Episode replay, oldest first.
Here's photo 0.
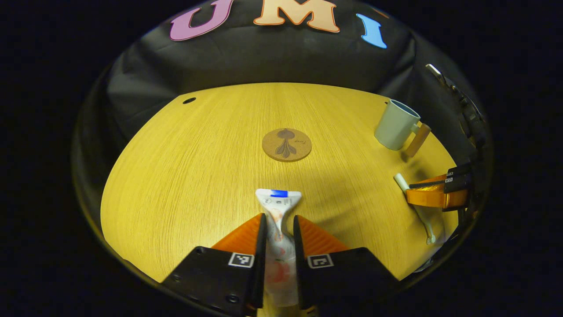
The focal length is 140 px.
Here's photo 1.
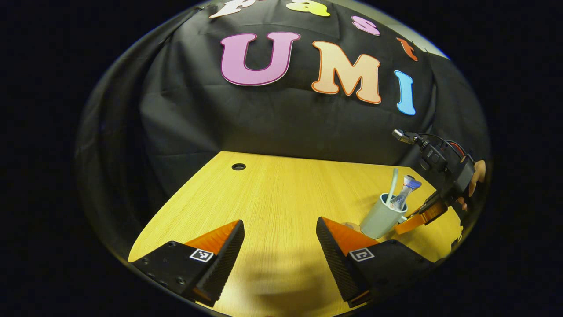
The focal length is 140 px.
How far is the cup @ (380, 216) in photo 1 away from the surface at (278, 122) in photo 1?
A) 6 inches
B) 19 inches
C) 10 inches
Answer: B) 19 inches
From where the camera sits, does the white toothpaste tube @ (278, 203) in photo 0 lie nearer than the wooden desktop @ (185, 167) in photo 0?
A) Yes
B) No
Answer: A) Yes
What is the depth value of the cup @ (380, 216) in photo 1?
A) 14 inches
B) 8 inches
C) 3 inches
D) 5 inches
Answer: B) 8 inches
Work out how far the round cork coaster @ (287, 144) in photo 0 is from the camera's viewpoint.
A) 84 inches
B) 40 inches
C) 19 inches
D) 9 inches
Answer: D) 9 inches
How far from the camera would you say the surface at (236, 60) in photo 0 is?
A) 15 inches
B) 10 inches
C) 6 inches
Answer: A) 15 inches
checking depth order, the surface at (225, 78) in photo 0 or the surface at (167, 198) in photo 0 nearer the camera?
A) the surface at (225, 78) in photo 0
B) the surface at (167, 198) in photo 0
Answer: B) the surface at (167, 198) in photo 0
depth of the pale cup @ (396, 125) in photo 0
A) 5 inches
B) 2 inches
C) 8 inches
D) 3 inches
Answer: C) 8 inches
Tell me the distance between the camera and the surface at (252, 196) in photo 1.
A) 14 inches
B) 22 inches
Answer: A) 14 inches
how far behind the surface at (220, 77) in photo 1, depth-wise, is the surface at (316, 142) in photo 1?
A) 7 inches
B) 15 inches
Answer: A) 7 inches
